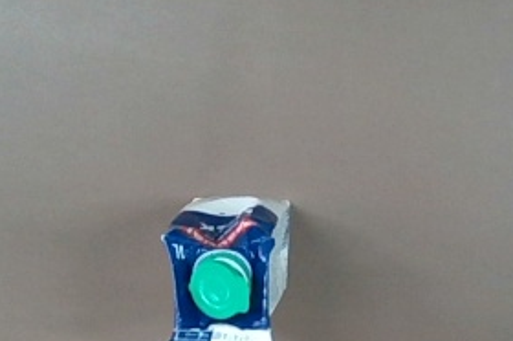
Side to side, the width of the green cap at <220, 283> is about 3 centimeters.
